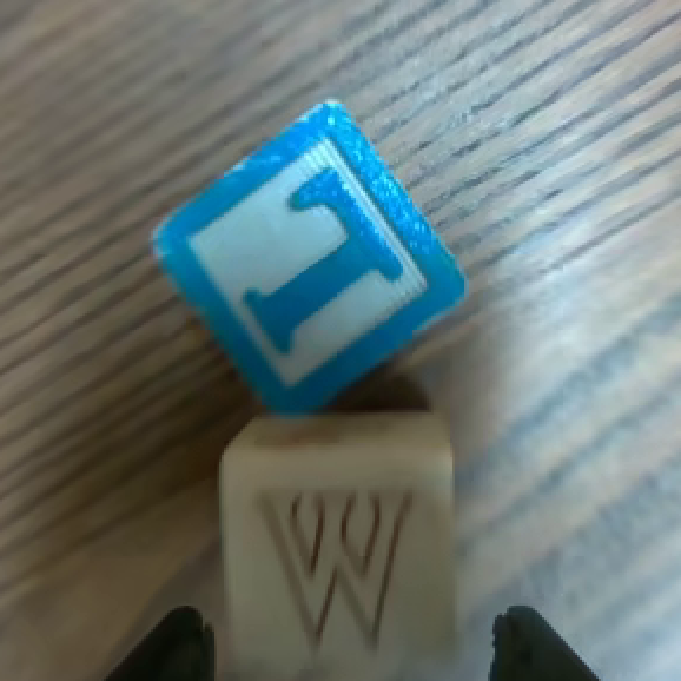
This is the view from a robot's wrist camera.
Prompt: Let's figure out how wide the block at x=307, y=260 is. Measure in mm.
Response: roughly 29 mm

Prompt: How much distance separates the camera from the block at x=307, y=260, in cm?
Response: I'd estimate 9.4 cm.

